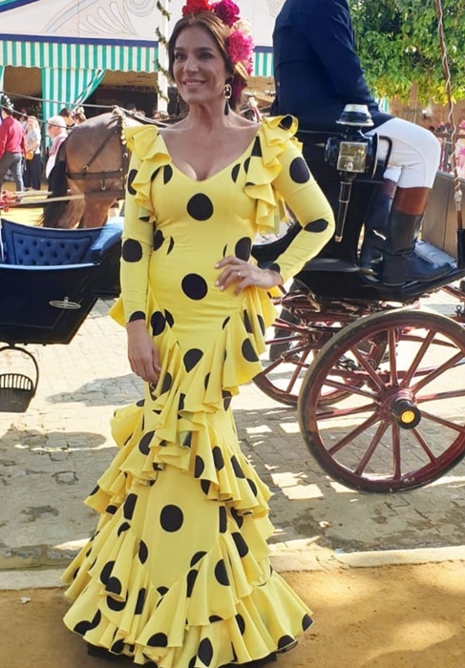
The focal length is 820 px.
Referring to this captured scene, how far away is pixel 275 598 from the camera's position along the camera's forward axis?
2.70m

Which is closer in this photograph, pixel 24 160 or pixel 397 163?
pixel 397 163

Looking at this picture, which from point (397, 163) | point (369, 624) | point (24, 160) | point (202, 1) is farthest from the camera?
point (24, 160)

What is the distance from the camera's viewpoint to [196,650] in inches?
99.3

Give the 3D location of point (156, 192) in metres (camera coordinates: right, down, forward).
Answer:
(-0.23, -0.42, 2.44)

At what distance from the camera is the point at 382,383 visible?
414 centimetres

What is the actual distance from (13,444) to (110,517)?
1.99 meters

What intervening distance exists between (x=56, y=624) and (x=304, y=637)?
0.88m

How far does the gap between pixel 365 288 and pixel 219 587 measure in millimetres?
2014

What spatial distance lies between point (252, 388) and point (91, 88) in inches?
570

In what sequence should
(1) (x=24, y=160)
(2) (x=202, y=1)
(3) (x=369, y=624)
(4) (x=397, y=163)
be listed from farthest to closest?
(1) (x=24, y=160) → (4) (x=397, y=163) → (3) (x=369, y=624) → (2) (x=202, y=1)

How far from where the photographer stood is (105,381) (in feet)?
19.1

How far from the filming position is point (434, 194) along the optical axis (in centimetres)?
464

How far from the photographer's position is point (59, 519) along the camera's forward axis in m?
3.80

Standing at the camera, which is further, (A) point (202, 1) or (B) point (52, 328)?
(B) point (52, 328)

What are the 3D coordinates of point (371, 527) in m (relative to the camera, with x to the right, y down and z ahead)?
(0.66, 0.92, 3.87)

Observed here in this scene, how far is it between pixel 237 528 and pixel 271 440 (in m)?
2.23

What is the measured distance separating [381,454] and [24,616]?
246 cm

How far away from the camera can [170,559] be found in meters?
2.54

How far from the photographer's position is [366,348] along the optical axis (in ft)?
16.7

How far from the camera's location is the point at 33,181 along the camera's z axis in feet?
58.9

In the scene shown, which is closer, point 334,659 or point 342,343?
point 334,659

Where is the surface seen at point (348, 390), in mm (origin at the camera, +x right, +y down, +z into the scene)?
(591, 291, 4168)
